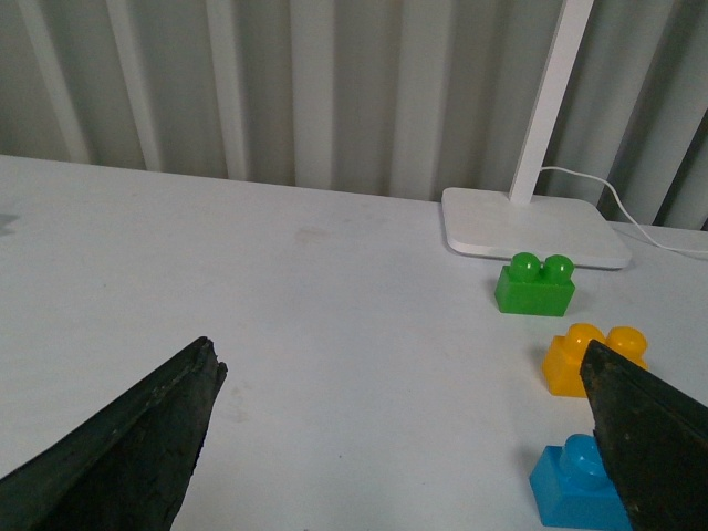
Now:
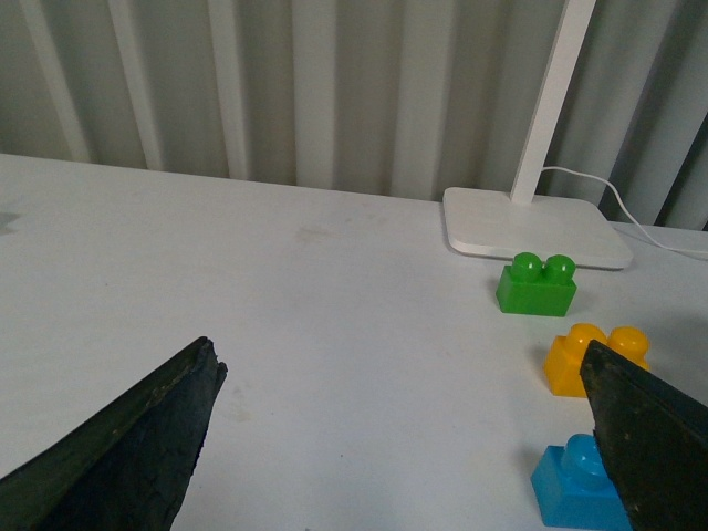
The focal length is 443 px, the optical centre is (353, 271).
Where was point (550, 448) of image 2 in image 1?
[548, 448]
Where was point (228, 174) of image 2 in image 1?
[227, 175]
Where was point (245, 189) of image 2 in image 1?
[243, 190]
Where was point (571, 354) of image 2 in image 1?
[569, 354]
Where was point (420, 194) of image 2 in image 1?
[419, 194]
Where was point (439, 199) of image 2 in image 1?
[438, 200]
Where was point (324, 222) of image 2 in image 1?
[323, 223]
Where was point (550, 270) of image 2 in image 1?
[548, 270]
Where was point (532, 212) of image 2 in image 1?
[531, 213]
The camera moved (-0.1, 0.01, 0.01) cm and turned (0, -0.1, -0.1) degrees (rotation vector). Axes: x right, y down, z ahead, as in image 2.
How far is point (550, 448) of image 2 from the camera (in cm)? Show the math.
Same point in image 1: (548, 448)
Lens distortion: small
Without the rotation = (548, 448) rotated by (0, 0.1, 0.1) degrees = (549, 448)
Parallax in x = 549 - 550 = -1 px, too small to triangulate
Estimated depth ≈ 26.8 cm
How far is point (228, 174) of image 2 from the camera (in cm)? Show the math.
Same point in image 1: (227, 175)
Lens distortion: small
Without the rotation = (227, 175) rotated by (0, 0.1, 0.1) degrees = (228, 175)
Parallax in y = 175 - 174 = 1 px, too small to triangulate
Estimated depth ≈ 73.6 cm
